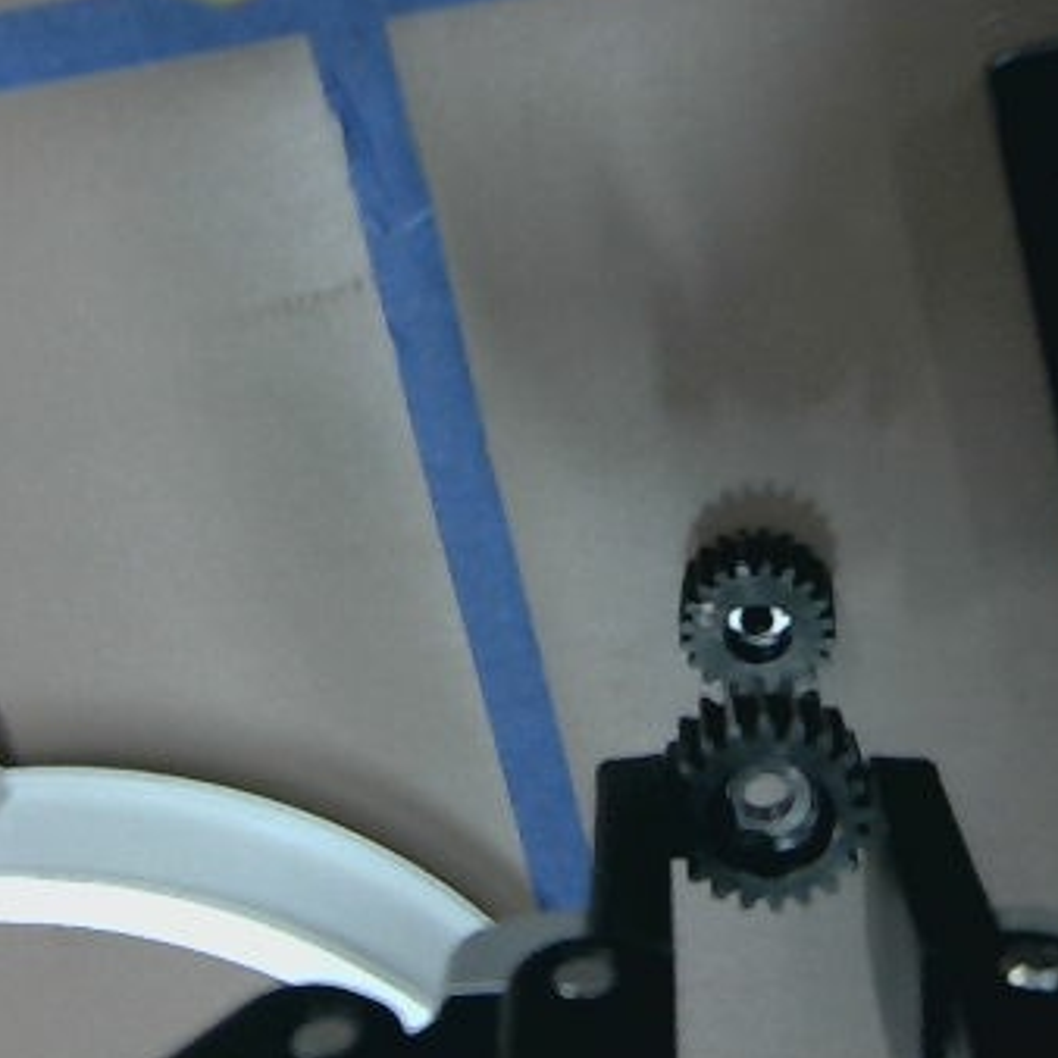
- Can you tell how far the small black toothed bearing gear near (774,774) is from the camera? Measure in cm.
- 15.4 cm
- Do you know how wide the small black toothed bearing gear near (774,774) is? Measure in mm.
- 19 mm
